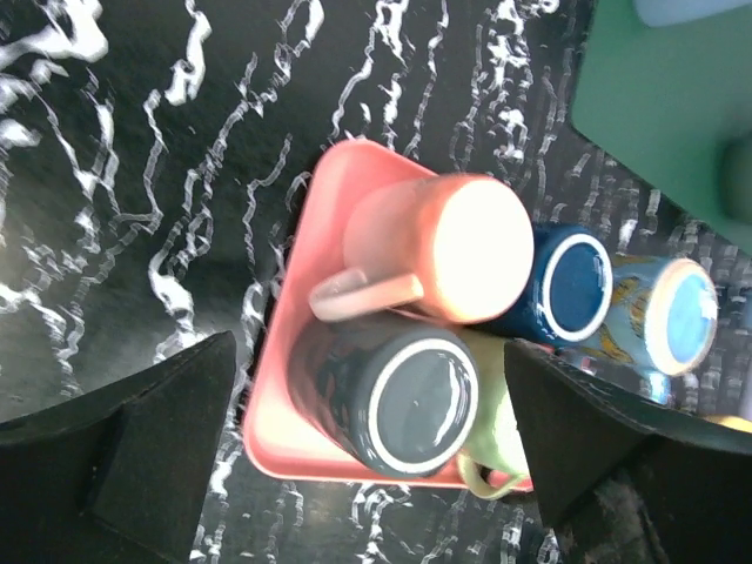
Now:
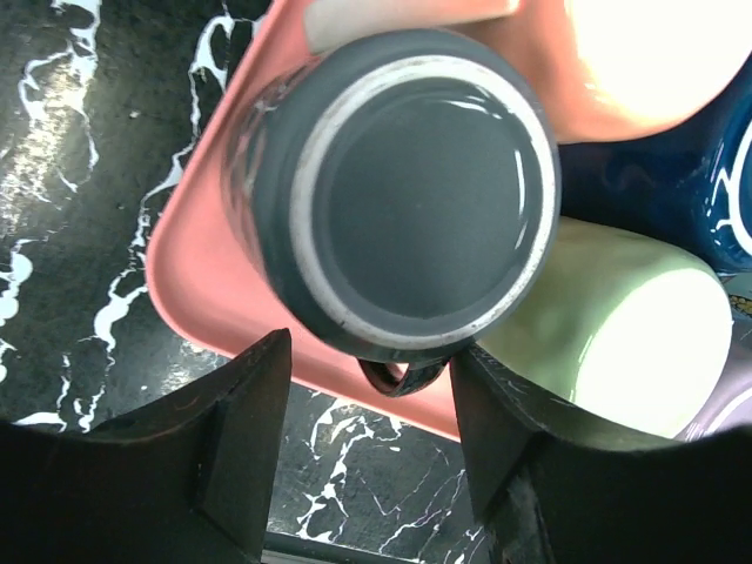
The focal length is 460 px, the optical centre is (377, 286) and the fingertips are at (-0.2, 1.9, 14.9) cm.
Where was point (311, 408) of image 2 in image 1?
[347, 494]
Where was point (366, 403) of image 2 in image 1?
[381, 480]
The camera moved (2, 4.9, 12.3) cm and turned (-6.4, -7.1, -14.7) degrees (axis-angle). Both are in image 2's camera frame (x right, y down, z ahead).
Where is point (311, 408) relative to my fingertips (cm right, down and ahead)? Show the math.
Match in image 1: (347, 494)
Lens distortion: small
With the camera's turn undone = (347, 494) rotated by (6.4, 7.1, 14.7) degrees = (361, 428)
Disparity in x = 361 - 311 = 50 px
Pixels from centre = 361 - 377 = -16 px
Depth = (focal length * move right - pixels from centre * move ahead) / disparity = (460 * 2 - (-16) * 12.3) / 50 = (920 - (-196.8)) / 50 = 1116.8 / 50 = 22.3 cm
Right of the camera = (x - centre x) * depth / focal length = (311 - 377) * 22.3 / 460 = -3.2 cm
Down from the camera = (y - centre y) * depth / focal length = (408 - 286) * 22.3 / 460 = 5.9 cm
From the fingertips = (right, down, depth) - fingertips = (-3.2, 5.9, 22.3) - (-0.2, 1.9, 14.9) = (-3.0, 4.0, 7.4) cm
Is that point where the fingertips would close? no
